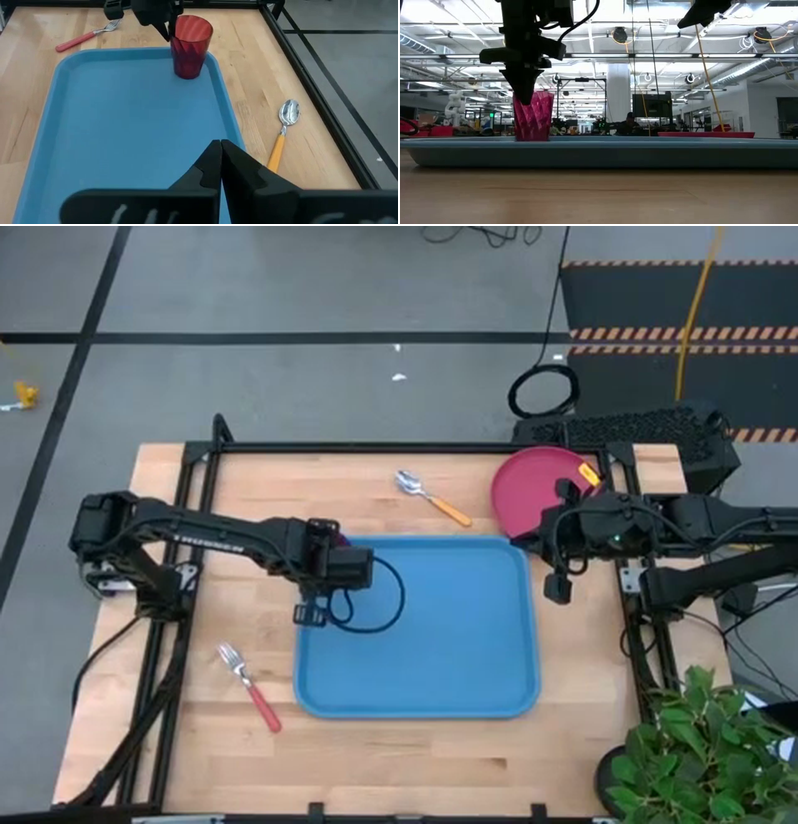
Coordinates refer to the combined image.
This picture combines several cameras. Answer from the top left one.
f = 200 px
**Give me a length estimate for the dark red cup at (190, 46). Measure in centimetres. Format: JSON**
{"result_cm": 12.8}

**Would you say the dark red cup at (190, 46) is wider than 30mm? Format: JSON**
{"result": true}

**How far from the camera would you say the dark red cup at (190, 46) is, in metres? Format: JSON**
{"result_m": 0.368}

